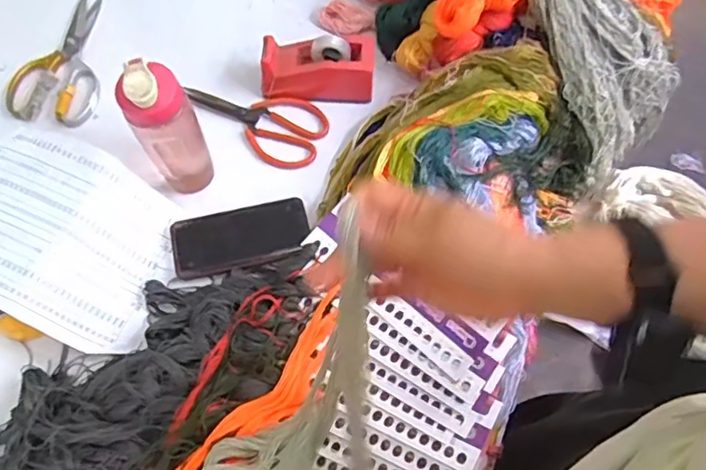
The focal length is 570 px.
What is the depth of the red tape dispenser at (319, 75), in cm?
76.6
